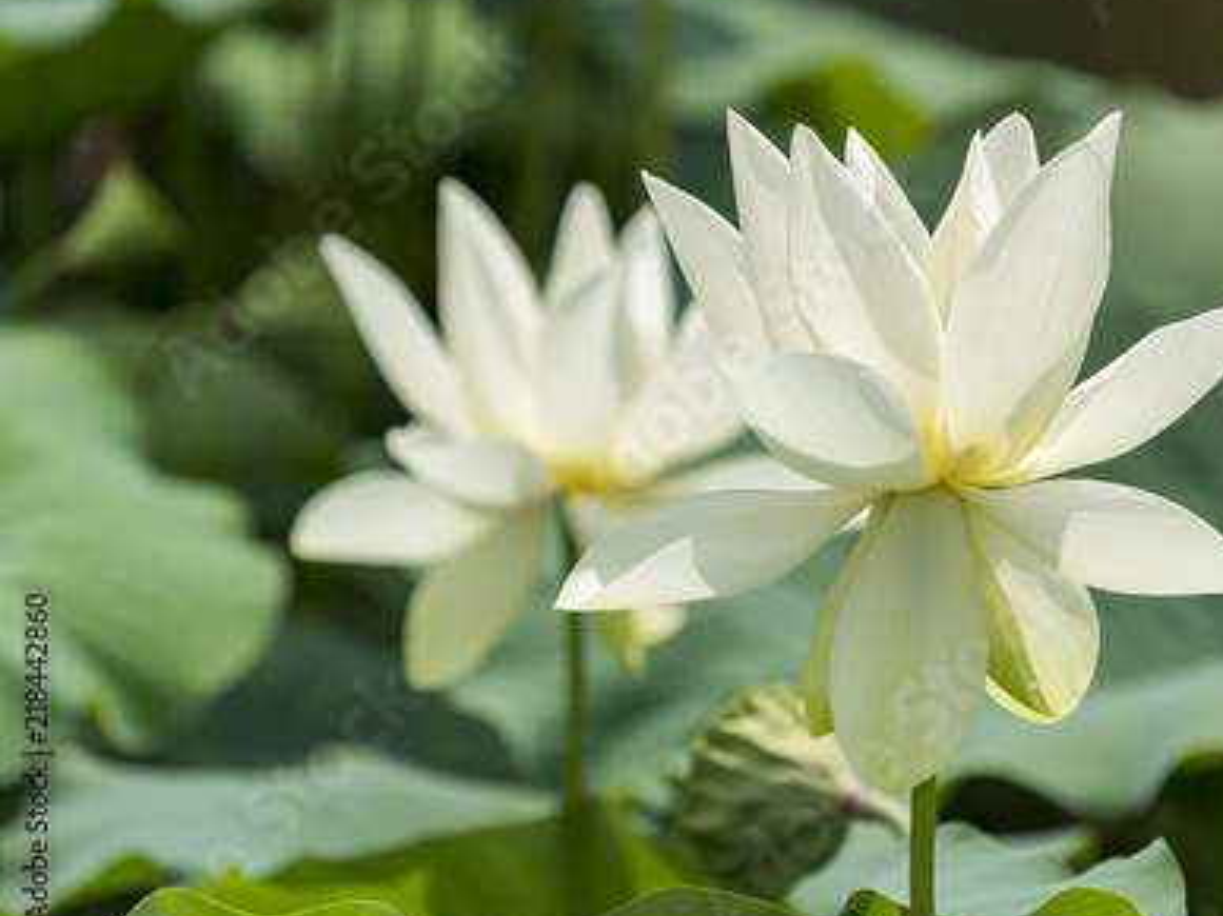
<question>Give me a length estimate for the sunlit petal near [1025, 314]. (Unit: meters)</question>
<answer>0.097</answer>
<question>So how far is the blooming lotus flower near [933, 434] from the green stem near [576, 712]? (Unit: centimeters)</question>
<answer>33.6</answer>
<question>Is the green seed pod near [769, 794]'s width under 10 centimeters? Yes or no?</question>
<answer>Yes</answer>
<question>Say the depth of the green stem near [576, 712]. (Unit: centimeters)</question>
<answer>117.4</answer>
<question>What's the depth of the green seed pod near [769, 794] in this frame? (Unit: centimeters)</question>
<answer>98.2</answer>
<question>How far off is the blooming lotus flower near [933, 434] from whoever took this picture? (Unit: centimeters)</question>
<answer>88.1</answer>
